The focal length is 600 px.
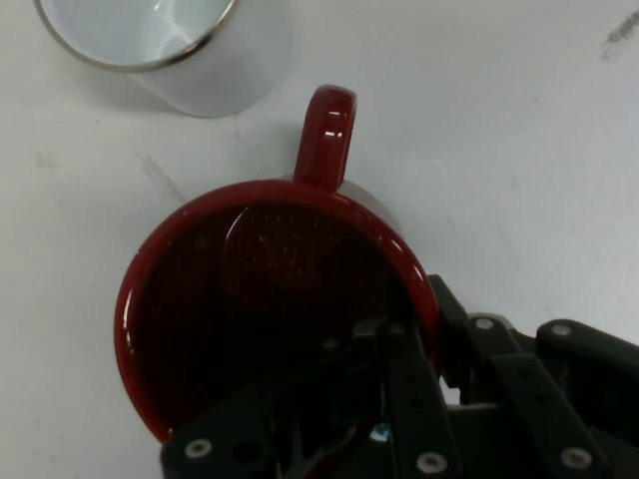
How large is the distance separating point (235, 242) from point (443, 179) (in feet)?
0.309

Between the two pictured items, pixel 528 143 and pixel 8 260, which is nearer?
pixel 528 143

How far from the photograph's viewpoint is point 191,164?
0.281 m

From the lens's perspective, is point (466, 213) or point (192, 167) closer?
point (466, 213)

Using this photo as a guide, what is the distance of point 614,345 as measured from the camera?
14.3cm

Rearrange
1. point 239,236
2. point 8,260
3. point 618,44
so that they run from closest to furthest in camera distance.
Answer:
point 239,236 < point 618,44 < point 8,260

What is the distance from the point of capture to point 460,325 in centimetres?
15.9

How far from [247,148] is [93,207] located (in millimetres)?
80

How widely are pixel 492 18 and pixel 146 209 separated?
0.578ft

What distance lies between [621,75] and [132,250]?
22.6 cm

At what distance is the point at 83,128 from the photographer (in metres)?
0.293

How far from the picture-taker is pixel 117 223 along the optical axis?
0.286m

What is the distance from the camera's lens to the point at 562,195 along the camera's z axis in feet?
0.819

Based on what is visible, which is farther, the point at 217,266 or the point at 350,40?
the point at 350,40

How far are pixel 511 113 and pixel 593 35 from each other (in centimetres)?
4.5

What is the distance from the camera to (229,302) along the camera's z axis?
0.776 feet

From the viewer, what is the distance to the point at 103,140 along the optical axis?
0.290m

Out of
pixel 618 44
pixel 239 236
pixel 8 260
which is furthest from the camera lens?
pixel 8 260

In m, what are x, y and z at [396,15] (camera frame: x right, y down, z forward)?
(0.034, -0.099, 0.268)

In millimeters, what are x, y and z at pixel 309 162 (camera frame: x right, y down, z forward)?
(-3, -24, 188)

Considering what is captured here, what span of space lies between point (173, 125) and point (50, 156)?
64 millimetres

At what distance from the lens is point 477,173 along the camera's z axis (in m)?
0.257

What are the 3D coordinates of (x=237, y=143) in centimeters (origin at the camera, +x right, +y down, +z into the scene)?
(-3.8, -4.4, 27.8)
